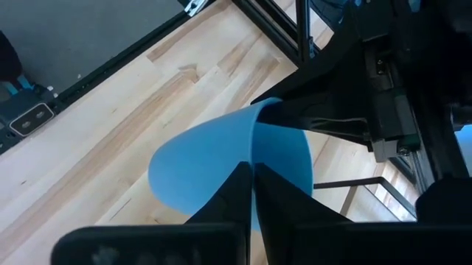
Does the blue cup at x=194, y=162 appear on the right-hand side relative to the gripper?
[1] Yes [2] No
2
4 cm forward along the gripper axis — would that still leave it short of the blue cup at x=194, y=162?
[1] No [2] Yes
1
